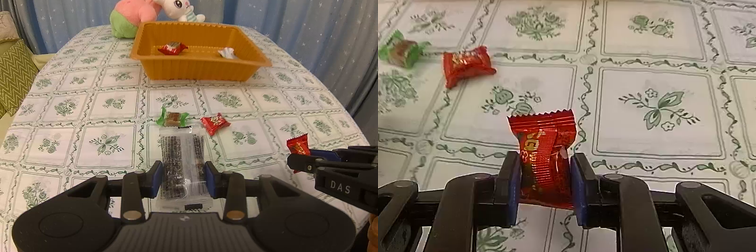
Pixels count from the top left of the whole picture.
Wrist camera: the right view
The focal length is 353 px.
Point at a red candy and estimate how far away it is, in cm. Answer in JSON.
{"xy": [544, 155], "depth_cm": 13.5}
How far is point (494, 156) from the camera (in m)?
0.216
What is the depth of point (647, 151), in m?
0.207
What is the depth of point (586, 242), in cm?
17.3
